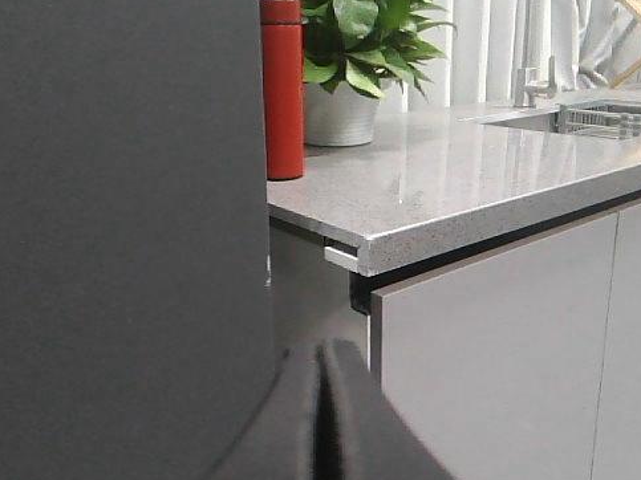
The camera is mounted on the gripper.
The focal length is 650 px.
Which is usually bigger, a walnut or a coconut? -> A coconut
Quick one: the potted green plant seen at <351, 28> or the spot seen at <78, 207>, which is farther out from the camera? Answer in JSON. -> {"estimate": "potted green plant"}
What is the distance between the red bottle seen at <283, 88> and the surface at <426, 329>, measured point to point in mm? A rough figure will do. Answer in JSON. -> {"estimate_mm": 362}
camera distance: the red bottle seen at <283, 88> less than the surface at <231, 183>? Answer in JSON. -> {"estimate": false}
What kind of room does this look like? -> A kitchen
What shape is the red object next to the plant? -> A tall cylinder
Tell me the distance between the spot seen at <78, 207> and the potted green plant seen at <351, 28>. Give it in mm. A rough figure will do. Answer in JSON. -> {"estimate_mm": 644}
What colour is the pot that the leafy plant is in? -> The pot is white.
